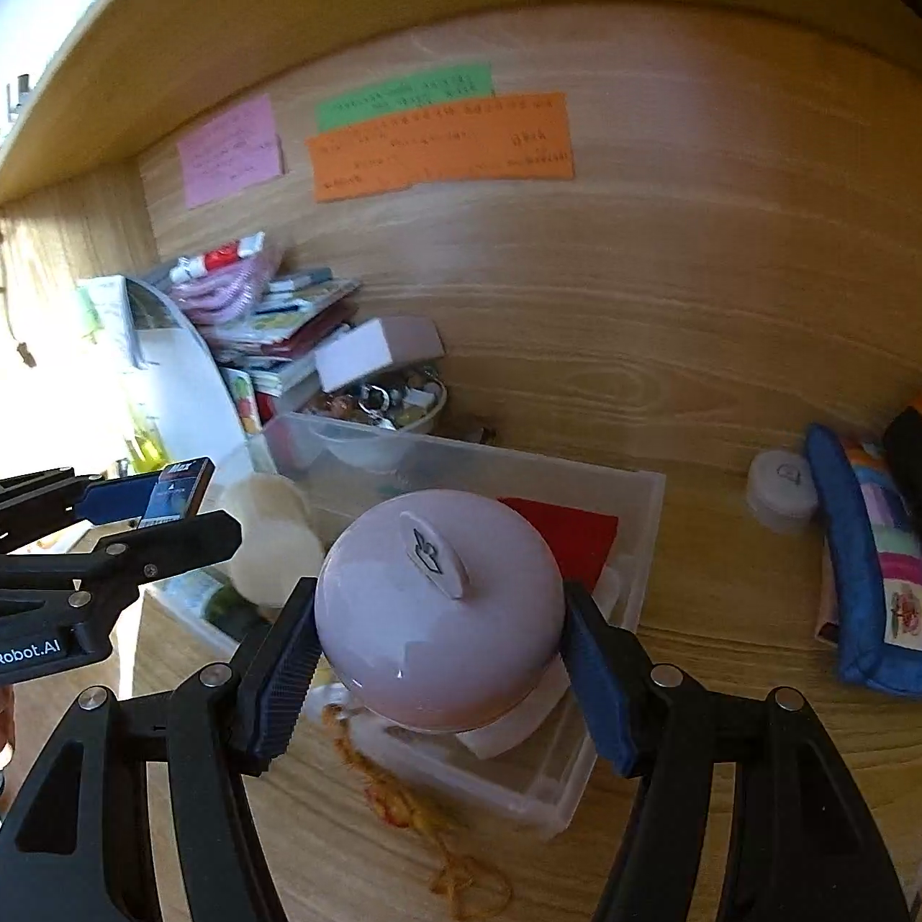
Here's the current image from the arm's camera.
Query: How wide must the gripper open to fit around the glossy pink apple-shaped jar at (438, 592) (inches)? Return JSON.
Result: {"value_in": 2.2}
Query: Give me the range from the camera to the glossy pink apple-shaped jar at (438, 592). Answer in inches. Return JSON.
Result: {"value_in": 3.5}
